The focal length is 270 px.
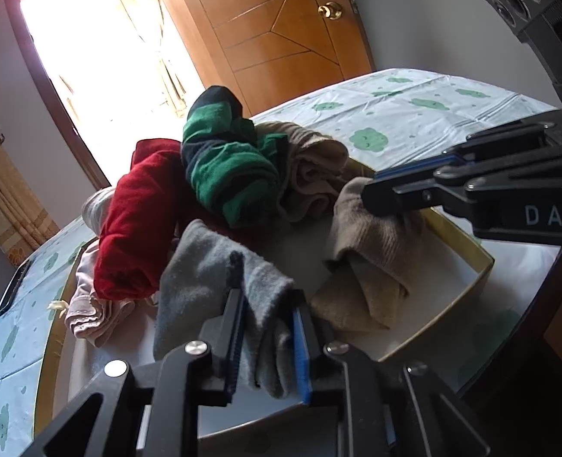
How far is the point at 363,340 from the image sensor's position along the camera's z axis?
12.3cm

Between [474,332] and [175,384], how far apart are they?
133 mm

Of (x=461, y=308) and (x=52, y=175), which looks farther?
(x=52, y=175)

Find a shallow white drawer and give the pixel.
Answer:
(484,265)

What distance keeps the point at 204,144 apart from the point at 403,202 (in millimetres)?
135

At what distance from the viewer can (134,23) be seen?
1.679 metres

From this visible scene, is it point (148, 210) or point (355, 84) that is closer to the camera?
point (148, 210)

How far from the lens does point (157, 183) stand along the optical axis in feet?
0.563

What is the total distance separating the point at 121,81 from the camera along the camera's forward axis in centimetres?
187.8

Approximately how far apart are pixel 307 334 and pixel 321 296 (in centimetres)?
5.9

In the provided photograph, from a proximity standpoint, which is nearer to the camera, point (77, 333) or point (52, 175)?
point (77, 333)

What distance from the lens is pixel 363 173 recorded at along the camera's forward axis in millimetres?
200

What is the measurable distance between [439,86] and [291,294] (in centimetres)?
51.2

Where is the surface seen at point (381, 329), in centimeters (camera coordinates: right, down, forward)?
(5.2, 5.1, 12.3)

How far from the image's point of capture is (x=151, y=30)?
183.1 cm

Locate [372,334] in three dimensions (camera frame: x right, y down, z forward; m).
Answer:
(0.047, 0.054, 0.123)

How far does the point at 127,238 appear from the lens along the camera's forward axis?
13.8 centimetres

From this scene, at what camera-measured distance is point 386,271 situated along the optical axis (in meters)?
0.127

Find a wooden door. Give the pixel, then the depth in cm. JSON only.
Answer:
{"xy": [281, 22], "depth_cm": 76.6}

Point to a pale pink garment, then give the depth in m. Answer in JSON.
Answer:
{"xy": [90, 308], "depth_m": 0.174}
